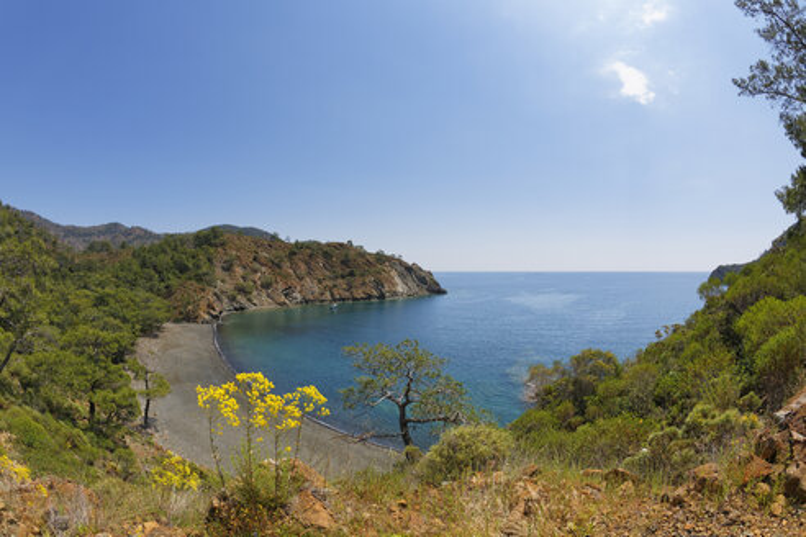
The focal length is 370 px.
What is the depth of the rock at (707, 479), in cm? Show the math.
Endpoints: (690, 477), (721, 477)
Physical span ≈ 28.6 cm
Span in pixels = 721 - 690 = 31 px
Distance from the camera = focal length * physical span / span in pixels = 370 * 28.6 / 31 = 341.4 cm
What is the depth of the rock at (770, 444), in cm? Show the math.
Endpoints: (754, 447), (791, 446)
Physical span ≈ 36.2 cm
Span in pixels = sqrt((791 - 754)^2 + (447 - 446)^2) = 37 px
Distance from the camera = focal length * physical span / span in pixels = 370 * 36.2 / 37 = 362.0 cm
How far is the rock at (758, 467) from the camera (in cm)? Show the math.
Endpoints: (743, 470), (774, 470)
Physical span ≈ 28.3 cm
Span in pixels = 774 - 743 = 31 px
Distance from the camera = focal length * physical span / span in pixels = 370 * 28.3 / 31 = 337.8 cm
